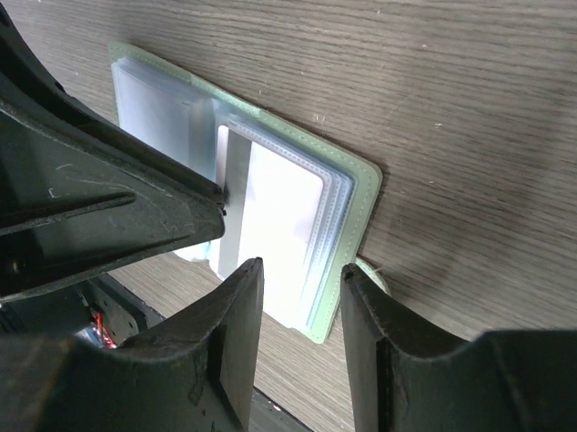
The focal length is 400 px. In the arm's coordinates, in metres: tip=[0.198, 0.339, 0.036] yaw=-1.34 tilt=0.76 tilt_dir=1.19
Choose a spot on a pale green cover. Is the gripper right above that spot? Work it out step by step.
Pale green cover: pixel (359, 168)
Where the gripper would land: (326, 252)
Offset right in the picture ≈ 0.011 m
Offset up in the picture ≈ 0.038 m
Picture right, in the arm's axes = (cos(yaw), sin(yaw)) = (cos(-1.34), sin(-1.34)) = (0.229, -0.973)
Picture up, in the arm's axes = (-sin(yaw), cos(yaw)) = (0.973, 0.229)
Move = offset right · picture right + offset up · picture up = 0.011 · (0.229, -0.973) + 0.038 · (0.973, 0.229) = (0.039, -0.002) m
Goal = tip + move = (0.198, 0.339) + (0.039, -0.002) = (0.237, 0.337) m
Length of the move = √(0.039² + (-0.002)²) = 0.039 m
Lined up (within 0.02 m)? 0.039 ≥ 0.02, so no
